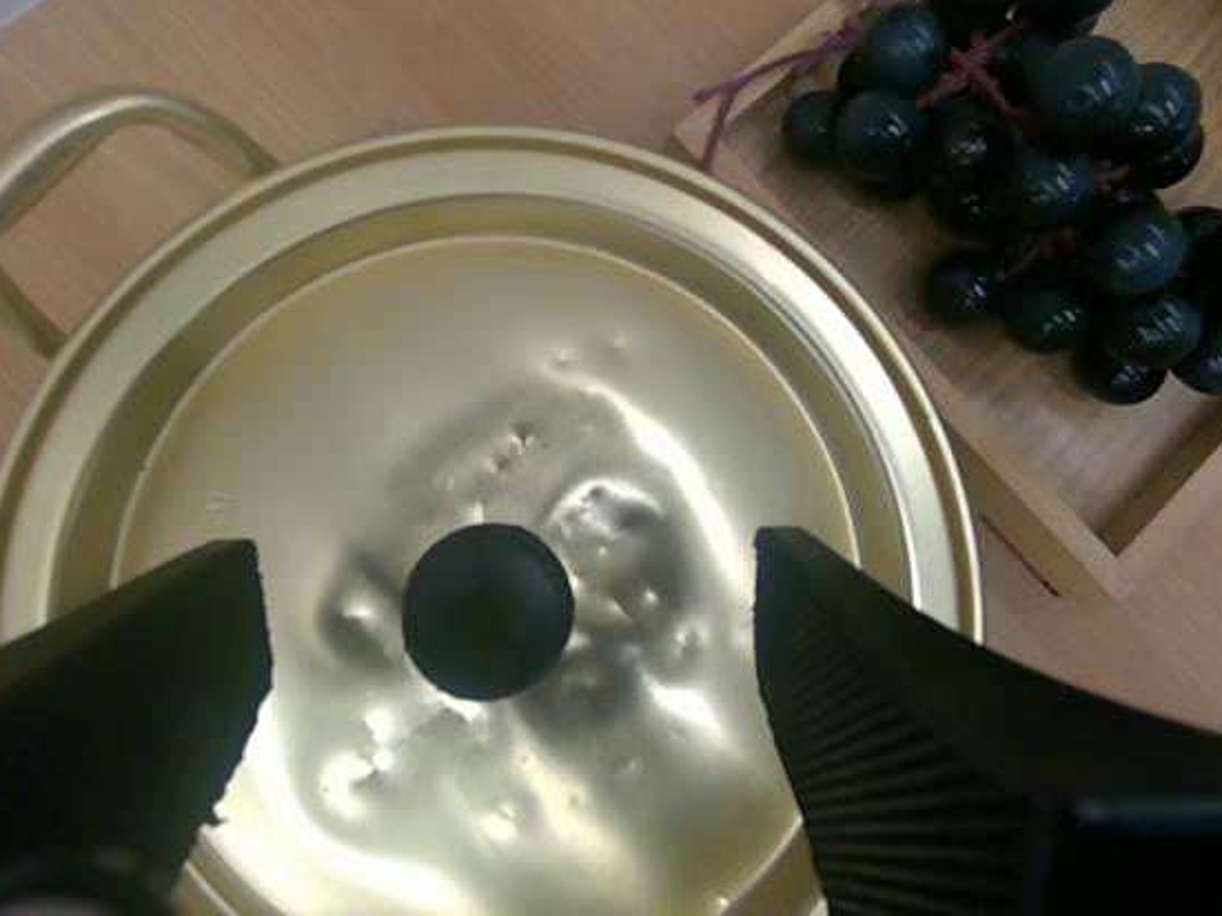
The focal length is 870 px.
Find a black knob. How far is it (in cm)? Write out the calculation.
Pixel: (491, 604)
Opposite edges: (487, 524), (487, 699)
Size in the image = 699 − 524 = 175 px
Physical size ≈ 2.5 cm
Depth = focal length × physical size ÷ size in the image = 870 × 2.5 ÷ 175 = 12.4 cm
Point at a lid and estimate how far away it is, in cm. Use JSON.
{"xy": [435, 333], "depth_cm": 15.6}
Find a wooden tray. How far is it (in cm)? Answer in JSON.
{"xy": [1096, 489], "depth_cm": 22.8}
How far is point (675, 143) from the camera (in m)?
0.224
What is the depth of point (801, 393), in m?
0.161
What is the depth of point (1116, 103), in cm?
18.0
